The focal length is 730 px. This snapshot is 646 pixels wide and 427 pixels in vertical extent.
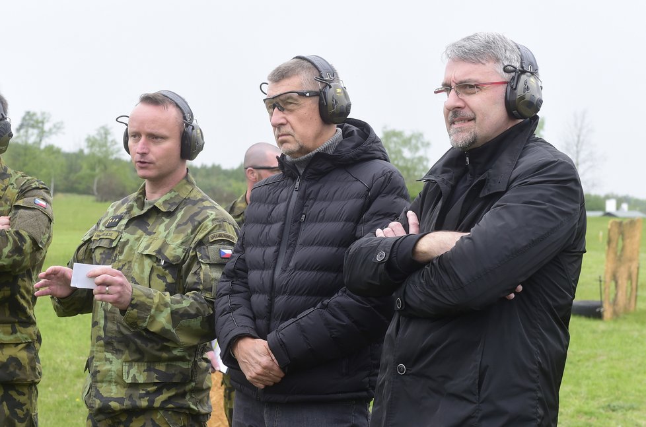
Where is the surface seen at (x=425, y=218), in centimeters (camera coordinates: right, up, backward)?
(44, -2, -317)

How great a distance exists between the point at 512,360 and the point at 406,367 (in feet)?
1.36

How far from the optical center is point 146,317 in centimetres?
376

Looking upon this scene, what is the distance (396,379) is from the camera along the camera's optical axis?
279cm

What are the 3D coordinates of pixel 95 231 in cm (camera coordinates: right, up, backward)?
(-134, -11, -430)

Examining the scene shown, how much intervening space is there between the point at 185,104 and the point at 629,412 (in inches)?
261

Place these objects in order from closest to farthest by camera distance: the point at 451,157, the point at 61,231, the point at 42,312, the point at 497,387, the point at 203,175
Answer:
the point at 497,387
the point at 451,157
the point at 42,312
the point at 61,231
the point at 203,175

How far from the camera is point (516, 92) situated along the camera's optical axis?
2.91 m

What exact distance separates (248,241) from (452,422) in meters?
1.65

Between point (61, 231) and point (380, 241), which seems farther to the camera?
point (61, 231)

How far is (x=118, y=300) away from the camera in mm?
3678

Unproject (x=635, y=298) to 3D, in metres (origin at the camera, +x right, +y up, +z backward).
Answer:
(7.01, -1.91, -16.31)

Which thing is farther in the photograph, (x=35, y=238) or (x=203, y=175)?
(x=203, y=175)

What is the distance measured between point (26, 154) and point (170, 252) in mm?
46968

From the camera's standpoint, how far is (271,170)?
22.6 ft

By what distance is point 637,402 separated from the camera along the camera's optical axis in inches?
351

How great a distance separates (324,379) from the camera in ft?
11.2

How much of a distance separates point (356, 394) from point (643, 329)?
12.5 metres

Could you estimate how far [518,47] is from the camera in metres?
3.05

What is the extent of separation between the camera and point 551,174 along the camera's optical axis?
106 inches

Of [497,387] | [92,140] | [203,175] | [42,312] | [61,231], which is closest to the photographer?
[497,387]

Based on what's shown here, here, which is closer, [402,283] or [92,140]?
[402,283]

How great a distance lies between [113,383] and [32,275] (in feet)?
4.68
